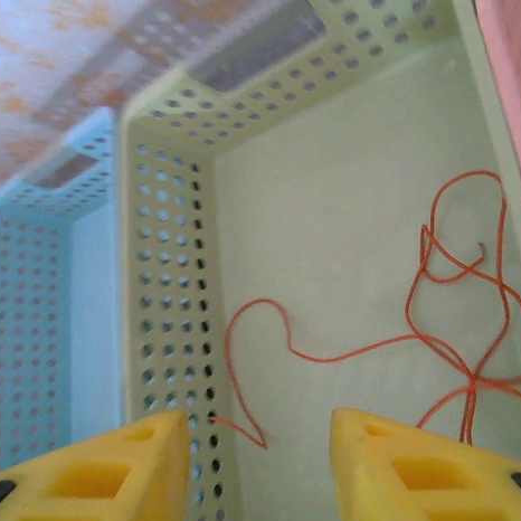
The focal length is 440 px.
Between the green basket near (163,281) and the image centre, which has the smaller pixel x-coordinate, the object or the centre? Answer in JSON.
=> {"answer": "the object"}
If one sentence says the green basket near (163,281) is not left of centre and another says the green basket near (163,281) is not right of centre, which sentence is correct, the first or the second? Answer in JSON.
=> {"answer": "the second"}
